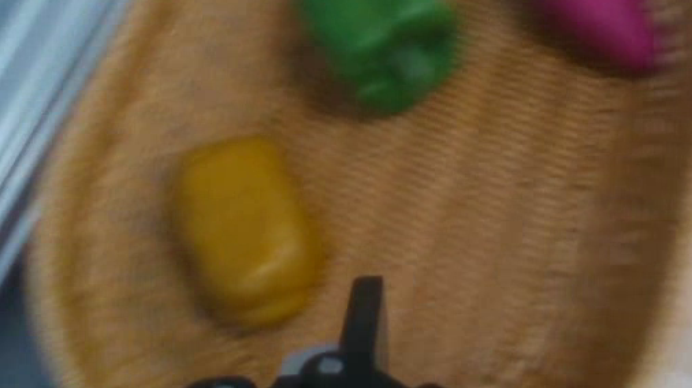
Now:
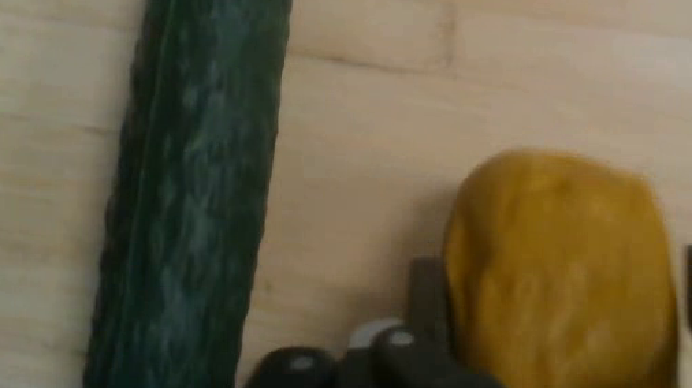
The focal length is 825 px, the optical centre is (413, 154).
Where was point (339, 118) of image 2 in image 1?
out of view
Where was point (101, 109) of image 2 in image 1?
out of view
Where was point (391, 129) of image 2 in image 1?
out of view
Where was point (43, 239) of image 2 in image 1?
out of view
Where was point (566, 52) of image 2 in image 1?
out of view
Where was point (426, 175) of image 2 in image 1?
out of view
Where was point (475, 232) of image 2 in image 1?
out of view
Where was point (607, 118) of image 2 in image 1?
out of view
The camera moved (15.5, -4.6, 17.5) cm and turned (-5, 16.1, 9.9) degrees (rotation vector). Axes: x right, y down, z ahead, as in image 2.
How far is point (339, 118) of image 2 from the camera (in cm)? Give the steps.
In image 1: out of view, so can't triangulate
Depth ~ 24.4 cm
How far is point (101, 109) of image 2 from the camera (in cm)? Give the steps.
In image 1: out of view, so can't triangulate
Depth ~ 24.0 cm
